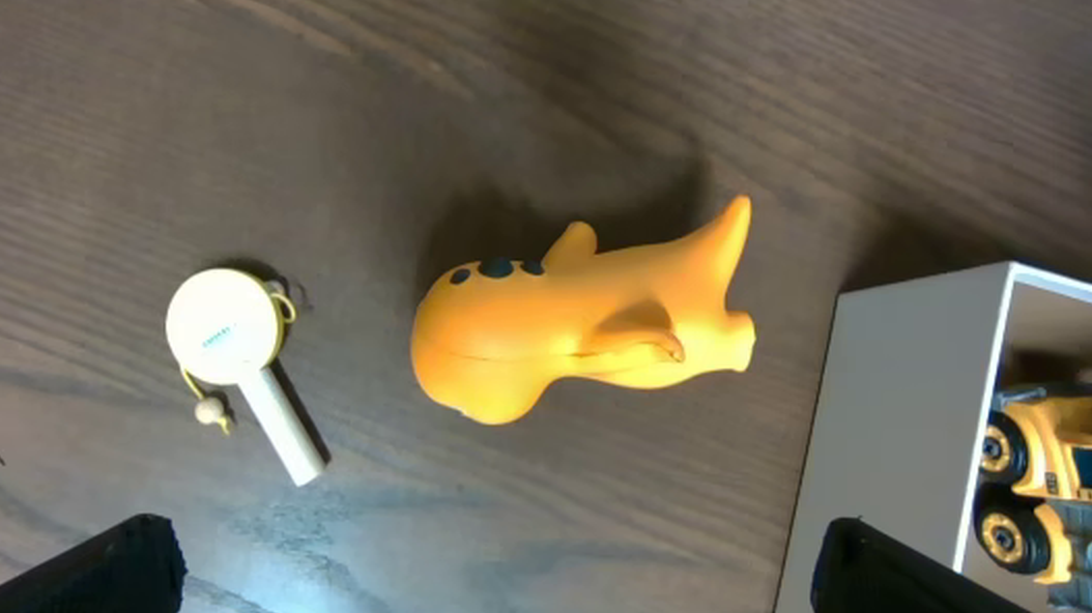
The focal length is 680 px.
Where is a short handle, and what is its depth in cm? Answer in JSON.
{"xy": [264, 390], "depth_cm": 29.3}
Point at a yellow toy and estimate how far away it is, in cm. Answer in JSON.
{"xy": [614, 315], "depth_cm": 25.8}
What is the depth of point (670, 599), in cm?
31.7
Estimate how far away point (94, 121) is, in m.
0.306
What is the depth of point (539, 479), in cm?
31.5
